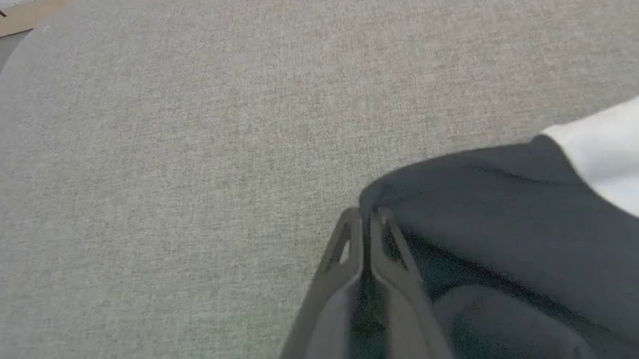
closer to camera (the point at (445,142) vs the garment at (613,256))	The garment at (613,256).
